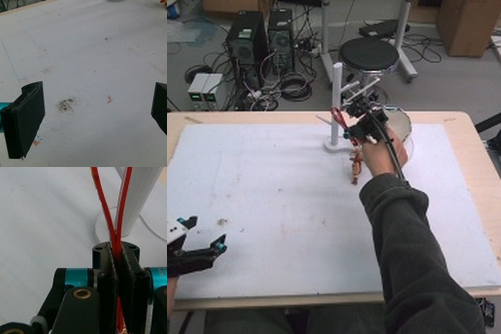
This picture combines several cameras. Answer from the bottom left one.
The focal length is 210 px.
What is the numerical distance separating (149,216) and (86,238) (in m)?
0.08

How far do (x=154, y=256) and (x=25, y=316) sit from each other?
0.467 feet

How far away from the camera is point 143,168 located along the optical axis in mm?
133

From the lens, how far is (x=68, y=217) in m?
0.24

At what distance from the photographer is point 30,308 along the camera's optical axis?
20.8 centimetres

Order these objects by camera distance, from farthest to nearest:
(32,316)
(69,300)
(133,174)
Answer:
1. (32,316)
2. (133,174)
3. (69,300)

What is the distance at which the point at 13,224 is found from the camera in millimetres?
239

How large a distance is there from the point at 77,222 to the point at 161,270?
16.6 centimetres

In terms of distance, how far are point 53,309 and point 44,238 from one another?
0.541ft

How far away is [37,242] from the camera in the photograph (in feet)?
0.76

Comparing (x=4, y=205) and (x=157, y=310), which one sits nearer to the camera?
(x=157, y=310)

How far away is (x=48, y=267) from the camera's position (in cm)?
22.3

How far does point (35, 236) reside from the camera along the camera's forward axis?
0.23m

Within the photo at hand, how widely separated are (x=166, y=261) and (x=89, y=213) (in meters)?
0.10

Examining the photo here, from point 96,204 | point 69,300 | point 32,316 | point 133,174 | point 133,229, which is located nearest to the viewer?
point 69,300

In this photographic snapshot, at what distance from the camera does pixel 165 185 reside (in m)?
0.26

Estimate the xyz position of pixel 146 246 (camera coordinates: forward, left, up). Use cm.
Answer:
(22.1, -6.7, 0.5)

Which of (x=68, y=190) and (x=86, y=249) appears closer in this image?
(x=86, y=249)

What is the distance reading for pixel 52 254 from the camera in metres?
0.23

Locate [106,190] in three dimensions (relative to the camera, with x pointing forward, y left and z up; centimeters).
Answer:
(25.8, -2.8, 7.3)

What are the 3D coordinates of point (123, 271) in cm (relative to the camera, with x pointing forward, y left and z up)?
(9.1, -1.8, -0.9)

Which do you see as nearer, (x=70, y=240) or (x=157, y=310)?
(x=157, y=310)

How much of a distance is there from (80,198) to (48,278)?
0.10 meters
